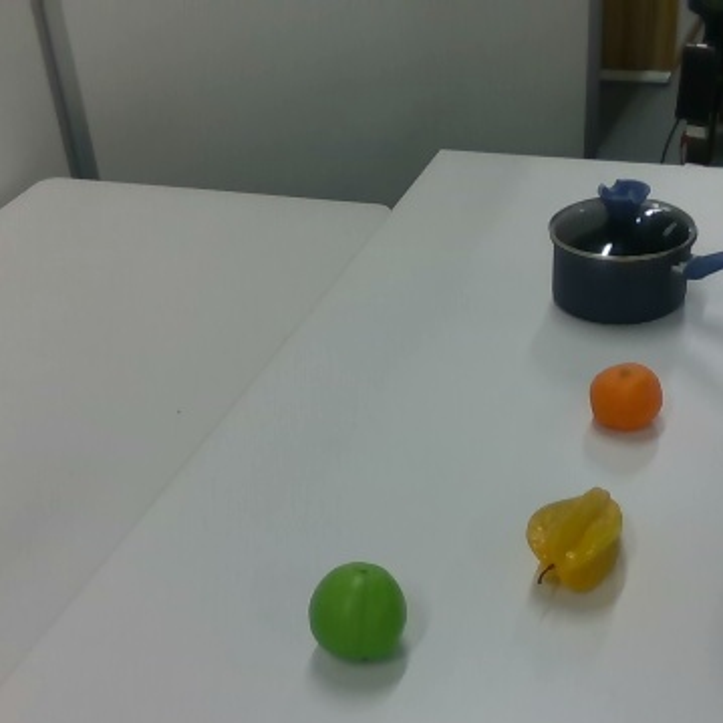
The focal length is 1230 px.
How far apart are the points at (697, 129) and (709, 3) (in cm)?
9.7
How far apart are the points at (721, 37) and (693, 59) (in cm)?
3.3
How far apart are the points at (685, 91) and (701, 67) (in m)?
0.023
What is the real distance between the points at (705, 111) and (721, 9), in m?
0.078
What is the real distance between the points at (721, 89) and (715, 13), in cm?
6.0
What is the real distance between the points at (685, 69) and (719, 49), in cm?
3.3
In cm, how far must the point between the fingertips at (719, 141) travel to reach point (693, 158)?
5.7
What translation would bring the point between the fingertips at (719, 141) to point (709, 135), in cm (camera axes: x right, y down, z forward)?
-2.3, 0.9, -5.1
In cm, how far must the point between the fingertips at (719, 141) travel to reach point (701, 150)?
5.9
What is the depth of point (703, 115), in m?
0.981
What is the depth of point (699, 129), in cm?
100.8
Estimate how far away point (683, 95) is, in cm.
98.3
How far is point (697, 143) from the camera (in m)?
1.016
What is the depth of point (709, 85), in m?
0.968
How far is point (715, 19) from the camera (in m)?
0.969
